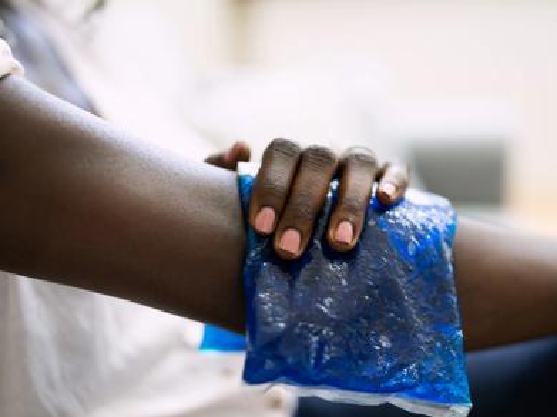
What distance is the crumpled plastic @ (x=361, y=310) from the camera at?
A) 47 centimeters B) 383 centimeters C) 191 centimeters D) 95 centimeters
A
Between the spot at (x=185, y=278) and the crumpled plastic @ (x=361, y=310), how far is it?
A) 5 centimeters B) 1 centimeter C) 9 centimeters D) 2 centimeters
C
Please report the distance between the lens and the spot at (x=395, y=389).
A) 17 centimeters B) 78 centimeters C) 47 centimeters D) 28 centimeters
C
